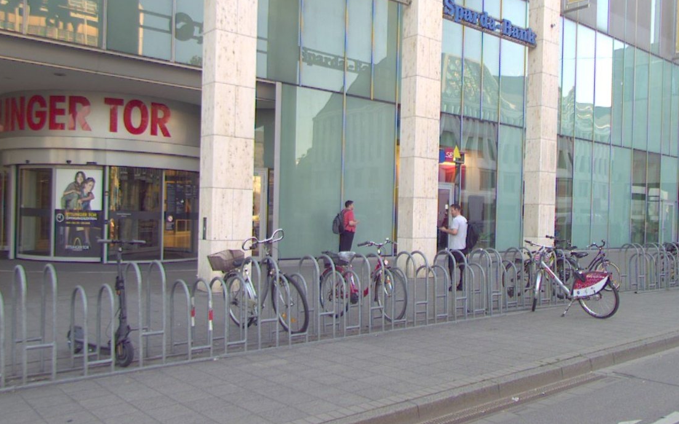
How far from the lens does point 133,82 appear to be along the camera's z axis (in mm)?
14388

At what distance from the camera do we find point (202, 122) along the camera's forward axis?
440 inches

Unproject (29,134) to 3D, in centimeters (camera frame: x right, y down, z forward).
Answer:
(-764, -183, 1523)

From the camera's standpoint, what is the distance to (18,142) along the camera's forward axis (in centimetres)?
1541

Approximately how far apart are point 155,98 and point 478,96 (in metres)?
10.5

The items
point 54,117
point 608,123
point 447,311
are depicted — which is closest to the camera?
point 447,311

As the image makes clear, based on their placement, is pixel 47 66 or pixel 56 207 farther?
pixel 56 207

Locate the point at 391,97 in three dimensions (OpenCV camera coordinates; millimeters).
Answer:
(1546, -3268, 18092)

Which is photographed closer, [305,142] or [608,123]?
[305,142]

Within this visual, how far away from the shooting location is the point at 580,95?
966 inches

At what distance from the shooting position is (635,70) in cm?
2740

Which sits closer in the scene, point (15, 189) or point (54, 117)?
point (54, 117)

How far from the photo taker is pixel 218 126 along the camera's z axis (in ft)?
35.9

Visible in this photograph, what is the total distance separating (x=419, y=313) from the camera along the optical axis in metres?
9.36

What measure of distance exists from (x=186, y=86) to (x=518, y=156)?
40.8 feet

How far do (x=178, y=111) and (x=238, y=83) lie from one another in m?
5.50

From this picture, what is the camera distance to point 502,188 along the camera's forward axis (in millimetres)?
21444

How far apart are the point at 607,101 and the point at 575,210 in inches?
200

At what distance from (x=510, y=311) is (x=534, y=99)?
32.0 feet

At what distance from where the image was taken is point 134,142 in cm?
1544

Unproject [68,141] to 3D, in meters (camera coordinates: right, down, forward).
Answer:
(-6.62, -1.66, 15.08)

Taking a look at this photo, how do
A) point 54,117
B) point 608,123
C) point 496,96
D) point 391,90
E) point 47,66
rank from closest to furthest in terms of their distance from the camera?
point 47,66 → point 54,117 → point 391,90 → point 496,96 → point 608,123

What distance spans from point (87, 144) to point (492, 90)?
42.9ft
